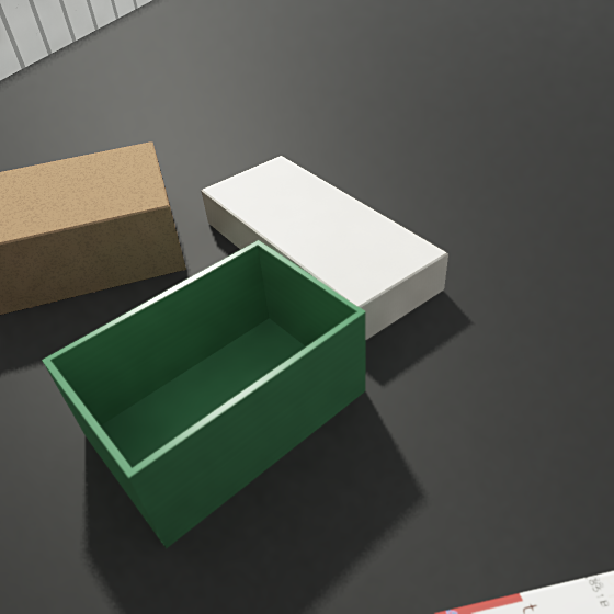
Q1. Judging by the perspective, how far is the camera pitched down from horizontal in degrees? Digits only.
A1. 43

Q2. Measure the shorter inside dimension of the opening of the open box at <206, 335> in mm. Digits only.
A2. 58

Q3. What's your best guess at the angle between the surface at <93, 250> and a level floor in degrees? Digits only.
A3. 90

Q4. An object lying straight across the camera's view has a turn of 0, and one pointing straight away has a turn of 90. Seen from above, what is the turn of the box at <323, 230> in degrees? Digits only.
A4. 52

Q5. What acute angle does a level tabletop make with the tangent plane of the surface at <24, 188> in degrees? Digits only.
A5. 0

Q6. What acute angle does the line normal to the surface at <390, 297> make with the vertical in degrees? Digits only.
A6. 90

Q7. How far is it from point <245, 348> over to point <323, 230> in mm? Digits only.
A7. 70

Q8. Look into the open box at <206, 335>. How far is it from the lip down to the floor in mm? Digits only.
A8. 42

